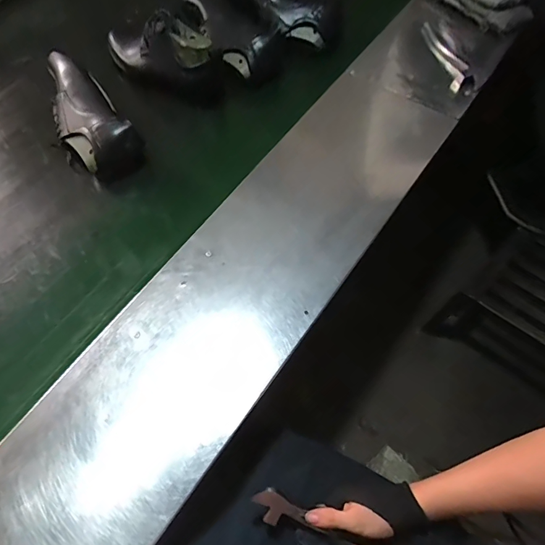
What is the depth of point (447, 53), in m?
0.75
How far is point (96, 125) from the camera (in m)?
0.67
